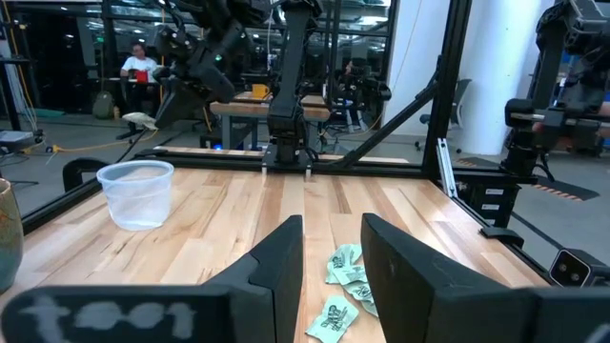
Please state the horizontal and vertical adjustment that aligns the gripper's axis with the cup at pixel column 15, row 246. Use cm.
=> Left 32.5cm; down 13.0cm.
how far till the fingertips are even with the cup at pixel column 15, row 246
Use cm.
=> About 18.5cm.
